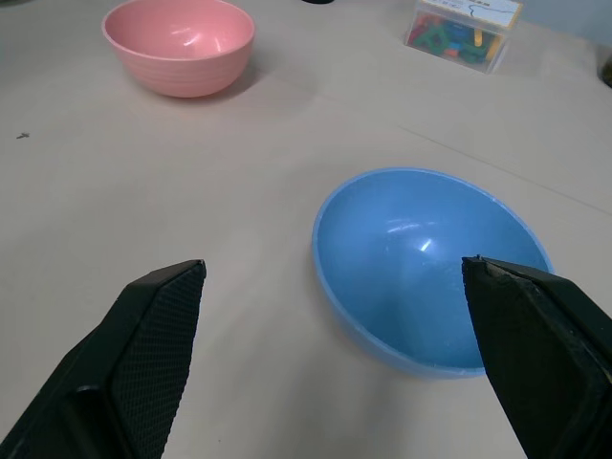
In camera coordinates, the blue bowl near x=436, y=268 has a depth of 25.5 cm.
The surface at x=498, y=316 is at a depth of 8.2 cm.
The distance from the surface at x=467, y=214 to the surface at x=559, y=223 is 12.0 cm.
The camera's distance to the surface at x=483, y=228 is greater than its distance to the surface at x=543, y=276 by 17.0 cm.
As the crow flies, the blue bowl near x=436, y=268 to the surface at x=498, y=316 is 18.0 cm.
